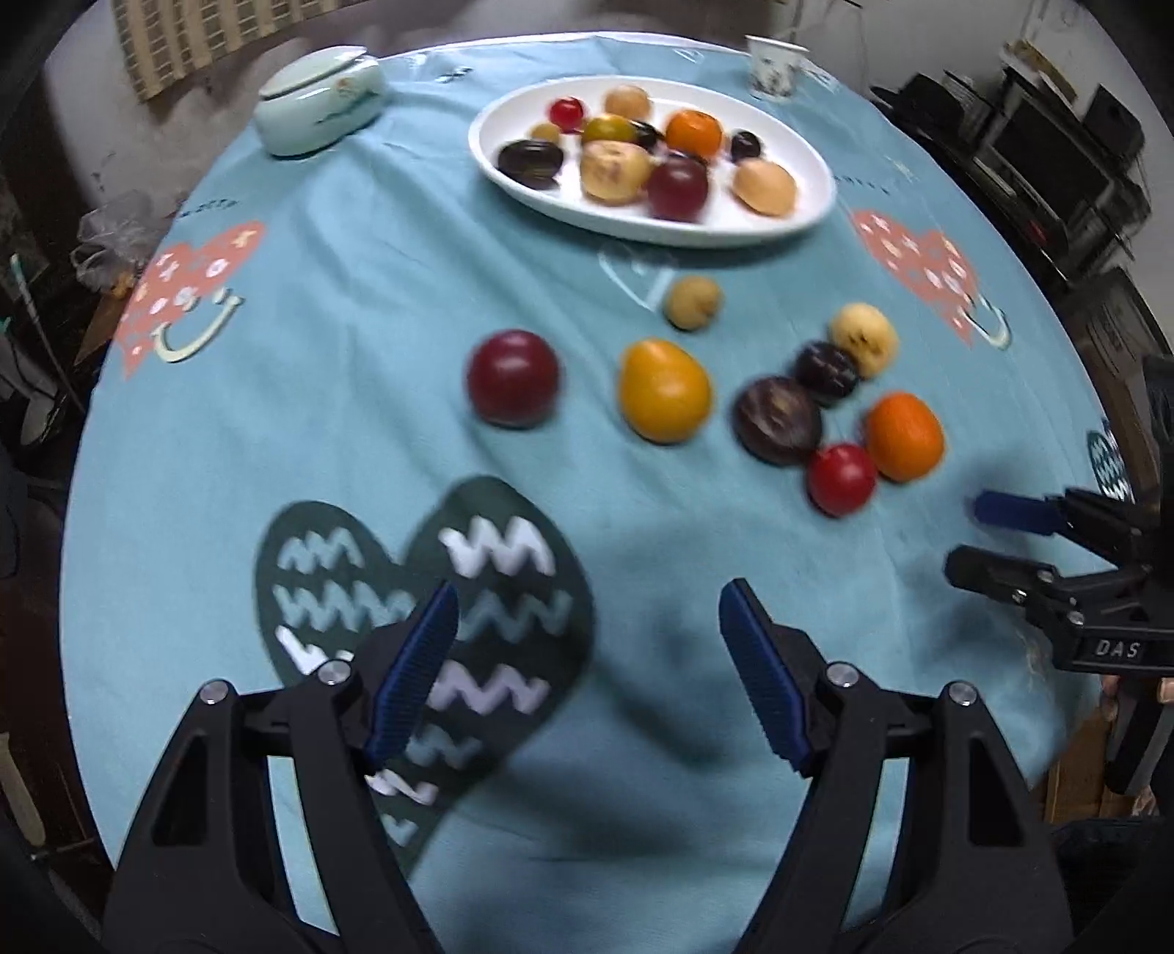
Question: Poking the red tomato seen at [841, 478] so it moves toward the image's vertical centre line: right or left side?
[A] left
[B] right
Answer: B

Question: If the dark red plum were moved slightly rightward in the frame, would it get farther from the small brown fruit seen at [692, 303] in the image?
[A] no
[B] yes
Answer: A

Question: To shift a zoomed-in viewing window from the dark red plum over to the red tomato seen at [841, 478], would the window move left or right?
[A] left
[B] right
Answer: B

